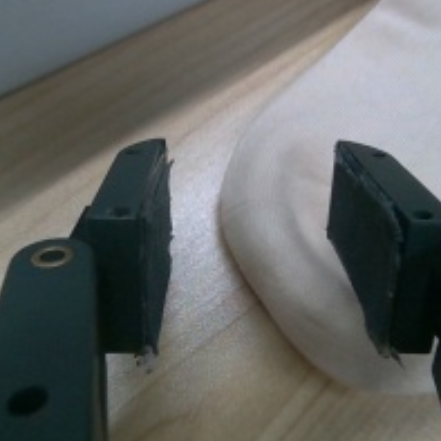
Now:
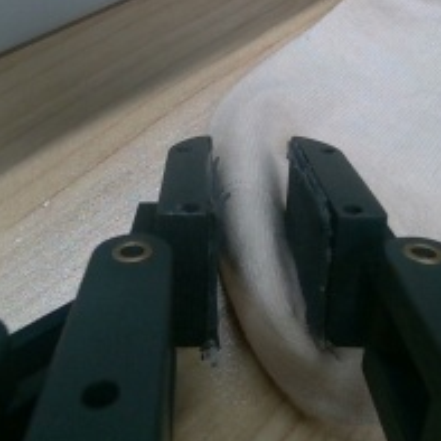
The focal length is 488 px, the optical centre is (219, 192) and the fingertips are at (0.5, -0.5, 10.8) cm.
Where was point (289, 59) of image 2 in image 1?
[305, 79]
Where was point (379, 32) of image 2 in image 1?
[386, 58]
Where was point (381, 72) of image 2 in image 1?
[390, 96]
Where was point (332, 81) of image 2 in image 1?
[346, 105]
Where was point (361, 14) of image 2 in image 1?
[369, 41]
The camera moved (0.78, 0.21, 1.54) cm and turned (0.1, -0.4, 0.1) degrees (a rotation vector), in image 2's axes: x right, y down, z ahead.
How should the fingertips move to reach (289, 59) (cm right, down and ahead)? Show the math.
Match in image 1: (305, 79)
Lens distortion: small
Corrected for the turn = (305, 79) rotated by (-0.1, 0.4, -0.1) degrees = (308, 80)
Shift in y = 80 − 59 = 21 px
Pixels from centre = 80 − 192 = -112 px
Depth = (focal length × move down − pixels from centre × move ahead) / shift = (488 × 0.21 − (-112) × 1.54) / 21 = (102.48 − (-172.48)) / 21 = 274.96 / 21 = 13.1 cm
Right of the camera = (x − centre x) × depth / focal length = (289 − 219) × 13.1 / 488 = 1.9 cm
Down from the camera = (y − centre y) × depth / focal length = (59 − 192) × 13.1 / 488 = -3.6 cm
From the fingertips = (right, down, depth) − fingertips = (1.9, -3.6, 13.1) − (0.5, -0.5, 10.8) = (1.4, -3.1, 2.3) cm
Between the fingers? no
